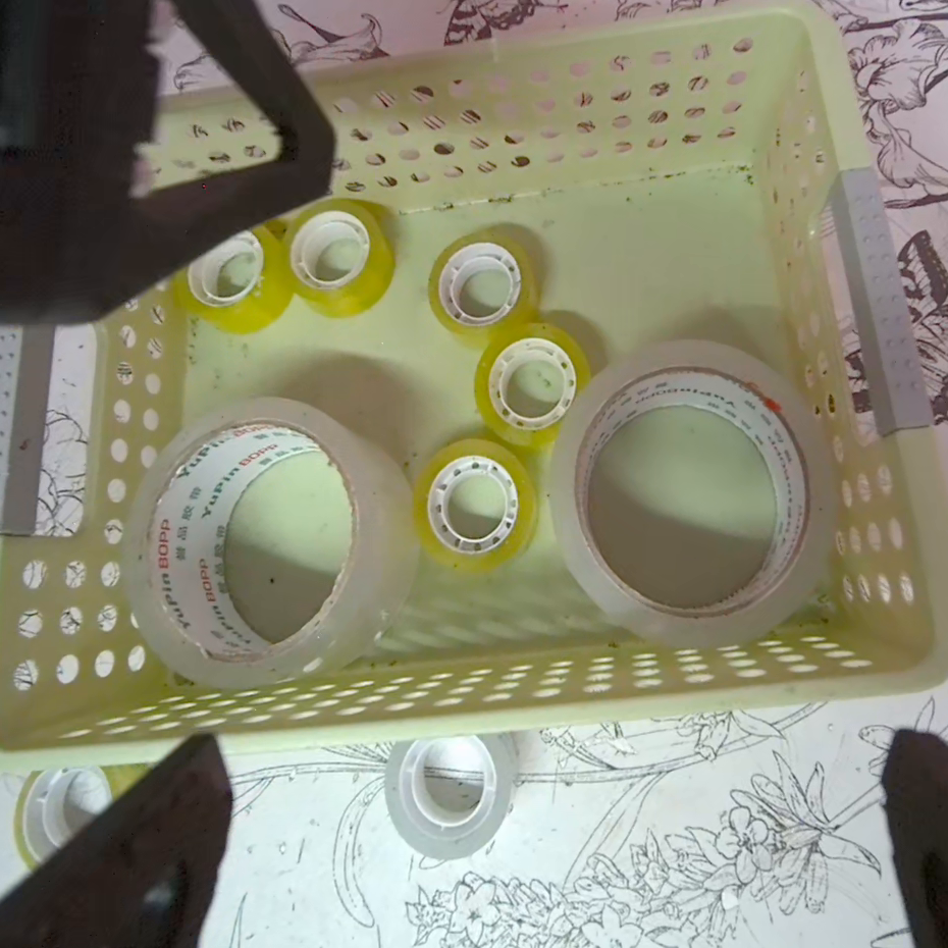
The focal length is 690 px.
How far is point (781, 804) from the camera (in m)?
0.252
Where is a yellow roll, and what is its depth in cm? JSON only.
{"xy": [471, 459], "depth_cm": 27.6}
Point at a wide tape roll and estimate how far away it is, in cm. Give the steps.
Location: (709, 378)
Edge pixels: (554, 522), (826, 468)
Span in the image = sqrt((826 - 554)**2 + (522 - 468)**2) = 277 px
True span ~ 9.4 cm
Depth = focal length * true span / span in the image = 690 * 9.4 / 277 = 23.4 cm
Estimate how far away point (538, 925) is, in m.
0.251
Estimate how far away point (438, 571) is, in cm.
28.3
